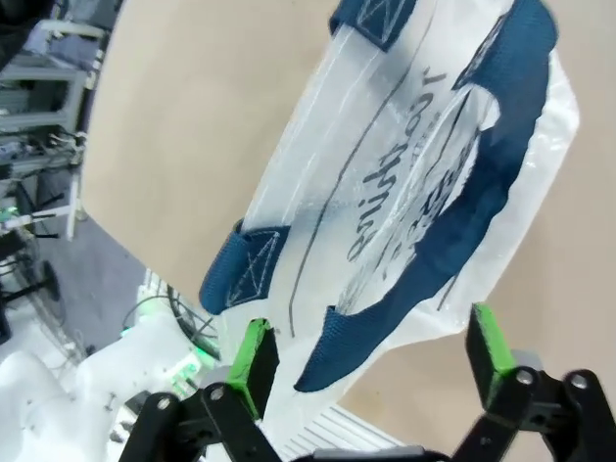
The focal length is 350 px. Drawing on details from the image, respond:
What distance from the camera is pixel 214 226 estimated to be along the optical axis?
43.0 cm

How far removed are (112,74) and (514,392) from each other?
23.35 inches

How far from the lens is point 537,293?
0.294m

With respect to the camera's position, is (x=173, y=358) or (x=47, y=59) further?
(x=47, y=59)

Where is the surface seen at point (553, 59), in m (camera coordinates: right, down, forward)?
(0.224, -0.158, 0.241)

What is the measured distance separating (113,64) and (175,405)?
542mm

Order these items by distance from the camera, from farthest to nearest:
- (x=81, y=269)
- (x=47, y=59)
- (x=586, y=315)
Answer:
(x=81, y=269), (x=47, y=59), (x=586, y=315)

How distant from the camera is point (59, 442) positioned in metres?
0.375

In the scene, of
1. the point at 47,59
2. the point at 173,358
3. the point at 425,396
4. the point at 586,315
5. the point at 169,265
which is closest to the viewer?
the point at 586,315

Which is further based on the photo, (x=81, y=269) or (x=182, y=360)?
(x=81, y=269)

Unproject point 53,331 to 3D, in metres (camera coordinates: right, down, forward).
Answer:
(-1.983, 0.770, 2.180)

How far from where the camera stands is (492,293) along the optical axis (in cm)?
31.4

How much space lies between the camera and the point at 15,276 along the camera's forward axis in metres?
2.197

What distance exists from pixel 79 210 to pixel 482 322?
2.225 meters

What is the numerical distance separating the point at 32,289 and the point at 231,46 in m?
2.851

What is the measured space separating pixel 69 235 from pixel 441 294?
7.542 feet

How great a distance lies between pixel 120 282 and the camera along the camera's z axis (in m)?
1.746

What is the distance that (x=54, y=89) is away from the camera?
1.437m

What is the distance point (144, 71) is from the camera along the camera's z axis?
1.395 ft

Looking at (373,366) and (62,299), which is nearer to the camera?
(373,366)

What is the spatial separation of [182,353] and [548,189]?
2.170ft

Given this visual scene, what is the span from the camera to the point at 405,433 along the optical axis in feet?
1.271

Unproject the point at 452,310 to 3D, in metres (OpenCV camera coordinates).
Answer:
(0.148, 0.081, 0.335)
